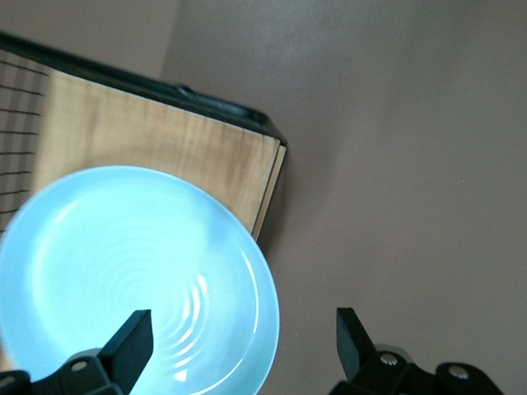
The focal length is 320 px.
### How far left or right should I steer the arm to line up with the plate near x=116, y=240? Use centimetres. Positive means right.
-8.2

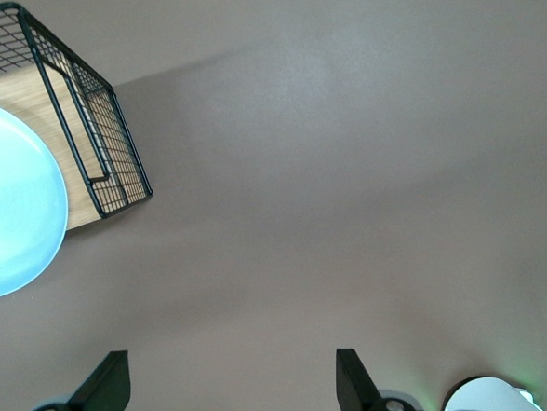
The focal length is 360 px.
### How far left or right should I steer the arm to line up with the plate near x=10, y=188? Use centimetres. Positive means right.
-21.6

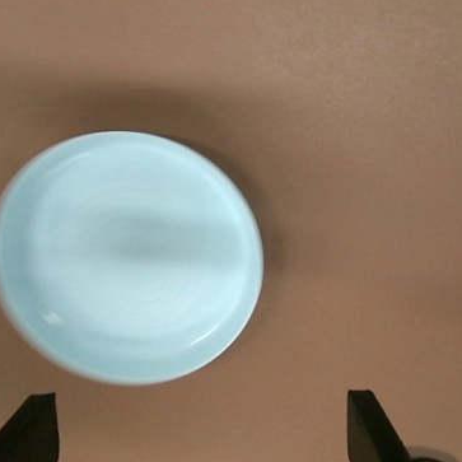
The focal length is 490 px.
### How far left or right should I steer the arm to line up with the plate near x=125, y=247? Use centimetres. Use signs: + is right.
-6.3

